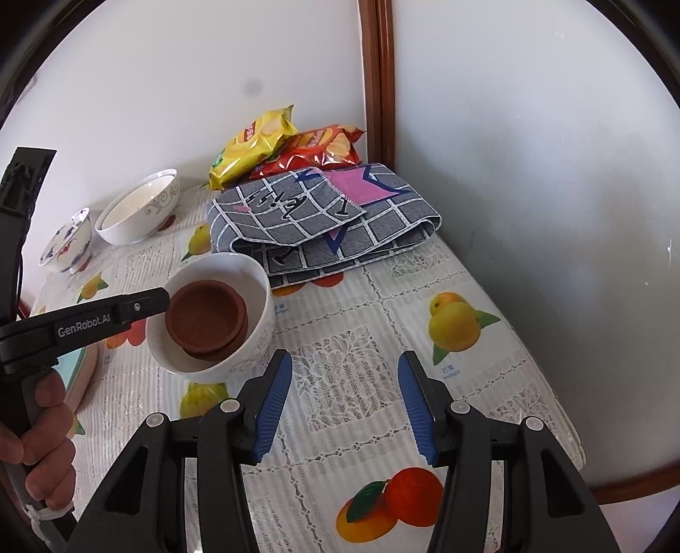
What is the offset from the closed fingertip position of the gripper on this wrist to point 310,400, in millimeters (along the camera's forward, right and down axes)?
(68, -30, 52)

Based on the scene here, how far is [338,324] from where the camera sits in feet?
0.79

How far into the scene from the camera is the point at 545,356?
12.18 inches

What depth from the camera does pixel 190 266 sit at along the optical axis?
0.727 ft

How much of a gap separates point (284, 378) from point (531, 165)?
358 millimetres

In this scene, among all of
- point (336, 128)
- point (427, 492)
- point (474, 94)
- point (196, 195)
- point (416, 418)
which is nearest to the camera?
point (416, 418)

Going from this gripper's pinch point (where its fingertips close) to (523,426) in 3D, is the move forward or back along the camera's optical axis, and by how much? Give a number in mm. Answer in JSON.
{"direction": "back", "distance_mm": 67}

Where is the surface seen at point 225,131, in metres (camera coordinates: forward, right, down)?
(0.436, -0.253, -0.334)

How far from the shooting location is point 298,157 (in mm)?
383

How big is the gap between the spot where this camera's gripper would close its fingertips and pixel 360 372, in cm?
8.9

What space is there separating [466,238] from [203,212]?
0.47 m

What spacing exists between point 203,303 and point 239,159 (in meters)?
0.28

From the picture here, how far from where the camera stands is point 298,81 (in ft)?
1.36

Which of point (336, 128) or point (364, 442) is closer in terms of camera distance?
point (364, 442)

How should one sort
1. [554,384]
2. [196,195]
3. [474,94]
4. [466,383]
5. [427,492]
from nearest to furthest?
[427,492]
[466,383]
[474,94]
[554,384]
[196,195]

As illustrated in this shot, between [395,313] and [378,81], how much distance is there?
1.662ft

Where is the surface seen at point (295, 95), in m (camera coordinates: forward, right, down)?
(0.437, -0.106, -0.412)

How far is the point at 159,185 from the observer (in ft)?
1.35

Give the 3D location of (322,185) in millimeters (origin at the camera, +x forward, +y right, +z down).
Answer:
(324, -30, -137)

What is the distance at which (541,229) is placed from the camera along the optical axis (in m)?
0.27

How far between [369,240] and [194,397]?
236 mm

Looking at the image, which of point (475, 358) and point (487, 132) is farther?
point (487, 132)

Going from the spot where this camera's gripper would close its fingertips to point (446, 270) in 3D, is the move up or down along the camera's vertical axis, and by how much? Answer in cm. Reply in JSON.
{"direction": "up", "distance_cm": 5.8}

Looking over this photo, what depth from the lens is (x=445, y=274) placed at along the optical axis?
0.27 m

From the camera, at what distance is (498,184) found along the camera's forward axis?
31.5cm

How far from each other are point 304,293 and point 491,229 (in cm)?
30.8

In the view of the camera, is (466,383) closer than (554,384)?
Yes
